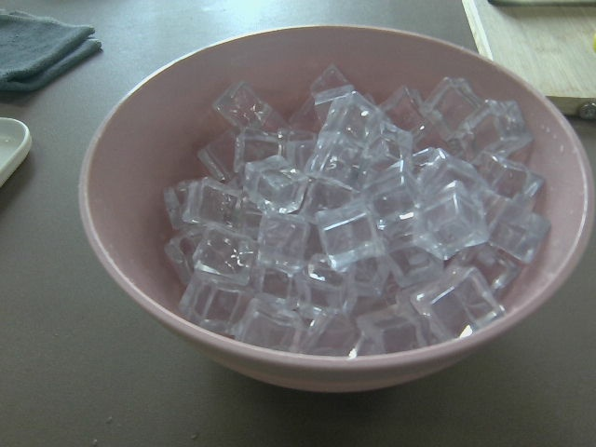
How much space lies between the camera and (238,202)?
209mm

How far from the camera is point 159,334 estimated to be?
231 millimetres

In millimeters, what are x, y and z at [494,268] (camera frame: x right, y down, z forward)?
(83, 18, 184)

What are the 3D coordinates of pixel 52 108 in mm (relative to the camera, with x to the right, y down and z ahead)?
(-211, -101, 371)

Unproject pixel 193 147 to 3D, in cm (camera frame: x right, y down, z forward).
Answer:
(-5.9, -4.4, 24.1)

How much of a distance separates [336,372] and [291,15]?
45.0 cm

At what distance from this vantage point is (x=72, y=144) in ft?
1.110

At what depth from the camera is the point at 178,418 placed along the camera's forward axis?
203 millimetres

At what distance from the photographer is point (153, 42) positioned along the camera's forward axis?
1.456 ft

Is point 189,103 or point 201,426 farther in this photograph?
point 189,103

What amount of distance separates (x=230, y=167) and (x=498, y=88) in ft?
0.469

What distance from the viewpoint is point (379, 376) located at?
0.126 m

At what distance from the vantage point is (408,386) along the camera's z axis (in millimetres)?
211

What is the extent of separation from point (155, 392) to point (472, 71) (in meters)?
0.227

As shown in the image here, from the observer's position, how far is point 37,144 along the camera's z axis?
33.9 cm

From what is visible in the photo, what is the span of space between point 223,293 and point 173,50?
33.2 centimetres

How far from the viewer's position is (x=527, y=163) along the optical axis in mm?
202

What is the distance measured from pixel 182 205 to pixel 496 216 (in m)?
0.145

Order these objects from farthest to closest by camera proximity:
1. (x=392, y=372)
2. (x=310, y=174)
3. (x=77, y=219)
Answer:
(x=77, y=219)
(x=310, y=174)
(x=392, y=372)

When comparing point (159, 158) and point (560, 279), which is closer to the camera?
point (560, 279)

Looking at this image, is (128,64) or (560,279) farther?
(128,64)

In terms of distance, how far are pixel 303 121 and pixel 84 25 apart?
33.3cm

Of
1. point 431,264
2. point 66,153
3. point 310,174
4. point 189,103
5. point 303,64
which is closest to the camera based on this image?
point 431,264
